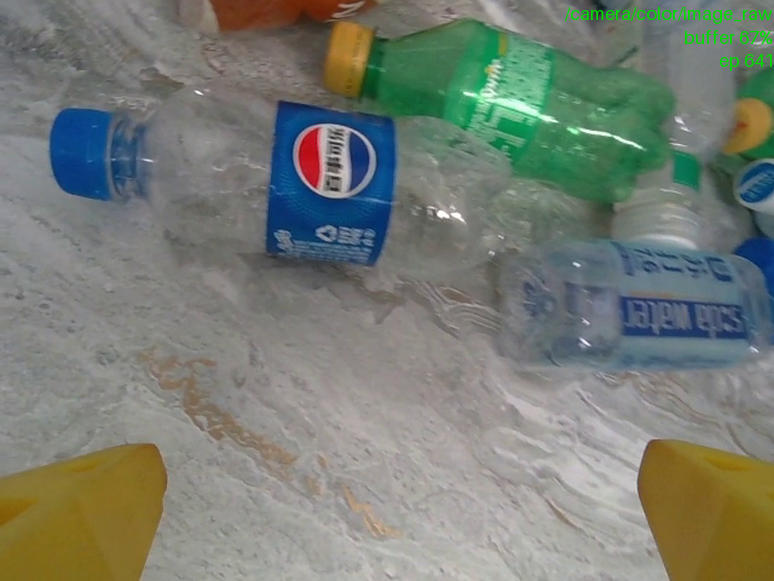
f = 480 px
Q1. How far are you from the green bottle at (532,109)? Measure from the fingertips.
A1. 6.4 inches

